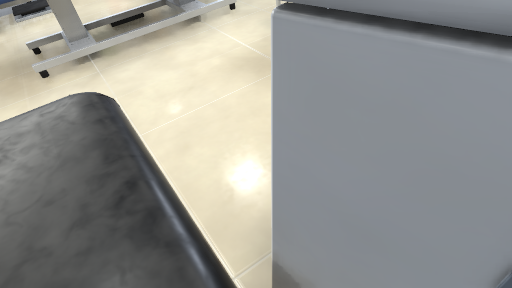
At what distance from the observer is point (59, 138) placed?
487 mm

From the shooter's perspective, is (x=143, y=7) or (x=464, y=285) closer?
(x=464, y=285)

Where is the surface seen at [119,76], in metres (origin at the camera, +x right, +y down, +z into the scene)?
(-0.879, -0.435, 2.083)

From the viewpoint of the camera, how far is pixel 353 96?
15.1 cm

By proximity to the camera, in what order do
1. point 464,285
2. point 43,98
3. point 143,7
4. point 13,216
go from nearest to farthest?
point 464,285
point 13,216
point 43,98
point 143,7

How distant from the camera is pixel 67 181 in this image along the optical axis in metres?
0.41

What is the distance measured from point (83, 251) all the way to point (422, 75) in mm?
344

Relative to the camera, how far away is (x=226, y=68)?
6.469 ft

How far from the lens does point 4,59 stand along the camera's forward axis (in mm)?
2578

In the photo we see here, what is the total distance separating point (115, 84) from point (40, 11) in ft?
7.26

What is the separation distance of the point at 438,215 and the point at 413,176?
0.94 inches

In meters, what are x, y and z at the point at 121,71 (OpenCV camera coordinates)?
(-0.887, -0.478, 2.134)

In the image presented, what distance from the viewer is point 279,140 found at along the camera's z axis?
0.21 metres

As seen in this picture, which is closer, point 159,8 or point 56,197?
point 56,197

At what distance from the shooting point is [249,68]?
76.12 inches

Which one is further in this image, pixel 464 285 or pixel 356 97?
pixel 464 285

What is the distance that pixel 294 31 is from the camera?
15.3 cm

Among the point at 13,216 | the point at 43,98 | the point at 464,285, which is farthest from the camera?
the point at 43,98

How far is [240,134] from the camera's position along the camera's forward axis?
1479 millimetres

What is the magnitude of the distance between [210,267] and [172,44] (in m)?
2.28

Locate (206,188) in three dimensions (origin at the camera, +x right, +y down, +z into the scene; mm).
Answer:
(-193, 173, 1258)

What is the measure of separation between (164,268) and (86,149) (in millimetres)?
243

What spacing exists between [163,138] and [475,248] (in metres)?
1.48
